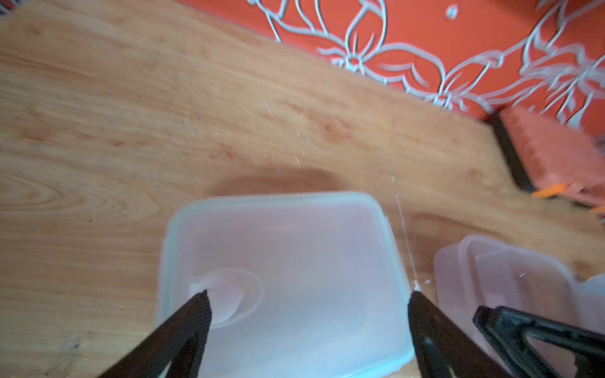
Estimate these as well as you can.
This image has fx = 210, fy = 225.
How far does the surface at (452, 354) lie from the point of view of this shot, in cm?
6.5
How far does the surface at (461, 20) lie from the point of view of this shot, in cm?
37.1
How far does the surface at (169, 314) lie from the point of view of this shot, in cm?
17.9
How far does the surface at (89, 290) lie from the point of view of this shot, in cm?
18.2
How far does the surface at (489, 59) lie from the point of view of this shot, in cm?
41.9
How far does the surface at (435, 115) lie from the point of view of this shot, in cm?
45.4
